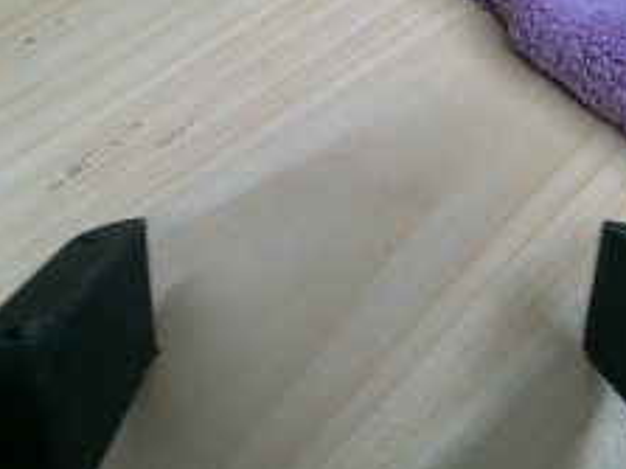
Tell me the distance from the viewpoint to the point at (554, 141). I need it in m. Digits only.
0.121
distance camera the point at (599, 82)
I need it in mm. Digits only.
118
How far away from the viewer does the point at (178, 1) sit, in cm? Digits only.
13.3
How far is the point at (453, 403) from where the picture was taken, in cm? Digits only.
10.3
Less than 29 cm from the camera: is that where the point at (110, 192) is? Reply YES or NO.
YES
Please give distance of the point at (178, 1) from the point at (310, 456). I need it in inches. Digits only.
3.9
